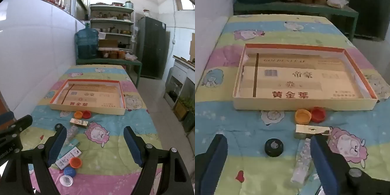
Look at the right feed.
> Ignore everything else; how wide is the black cap at x=274, y=147? Round it.
Around 1 inch, I'd say.
> What is the direct line distance between the shallow cardboard box at x=304, y=105 and the black cap at x=274, y=147? Round it.
Best guess: 4 inches.
